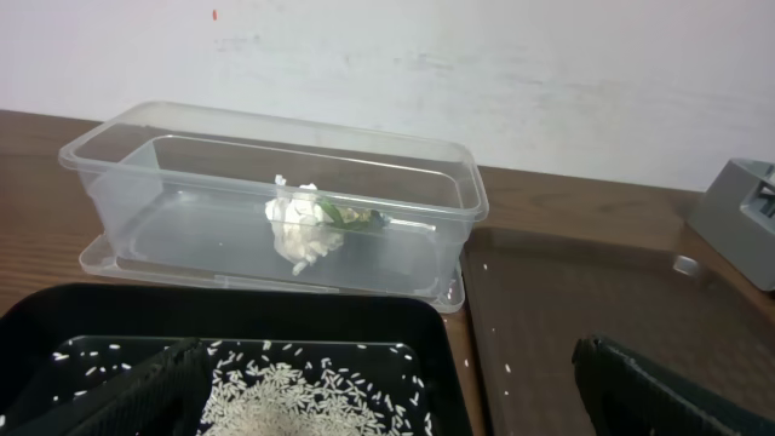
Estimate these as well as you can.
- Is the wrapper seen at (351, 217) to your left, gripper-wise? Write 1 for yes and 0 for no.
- 1
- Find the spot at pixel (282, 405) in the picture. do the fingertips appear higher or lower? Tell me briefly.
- In the picture, the fingertips appear higher than the spot at pixel (282, 405).
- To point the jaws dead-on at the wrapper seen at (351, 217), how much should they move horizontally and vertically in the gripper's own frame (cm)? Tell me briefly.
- The gripper should go 2.9 centimetres left and 5.9 centimetres down.
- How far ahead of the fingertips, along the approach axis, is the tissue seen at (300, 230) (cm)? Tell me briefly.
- 20.2 centimetres ahead.
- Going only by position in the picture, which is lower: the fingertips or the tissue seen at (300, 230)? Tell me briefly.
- The fingertips are lower in the picture.
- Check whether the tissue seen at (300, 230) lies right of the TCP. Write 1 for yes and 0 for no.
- 0
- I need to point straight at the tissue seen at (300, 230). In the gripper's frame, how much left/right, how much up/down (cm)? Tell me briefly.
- Go 7.0 centimetres left and 7.2 centimetres down.
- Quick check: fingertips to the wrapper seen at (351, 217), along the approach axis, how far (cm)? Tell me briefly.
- Roughly 19.9 centimetres ahead of the tips.
